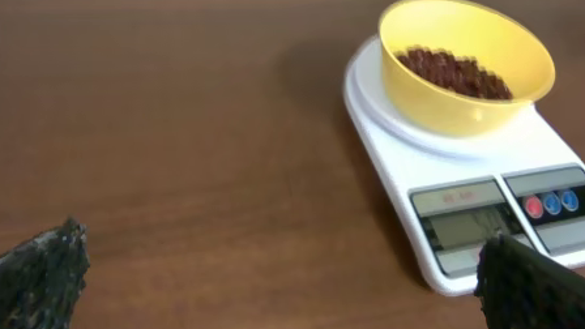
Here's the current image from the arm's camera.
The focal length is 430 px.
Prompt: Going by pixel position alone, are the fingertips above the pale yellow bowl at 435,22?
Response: no

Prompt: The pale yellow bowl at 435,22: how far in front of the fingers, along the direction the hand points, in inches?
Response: 11.1 inches

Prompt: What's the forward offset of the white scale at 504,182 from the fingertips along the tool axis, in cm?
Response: 16.8 centimeters

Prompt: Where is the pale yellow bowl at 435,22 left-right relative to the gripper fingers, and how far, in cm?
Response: 12.4 centimeters right

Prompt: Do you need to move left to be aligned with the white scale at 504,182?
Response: no

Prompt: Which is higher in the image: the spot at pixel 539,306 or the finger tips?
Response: the finger tips

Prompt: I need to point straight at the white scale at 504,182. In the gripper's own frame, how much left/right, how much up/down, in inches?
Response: 5.9 inches right and 4.1 inches down

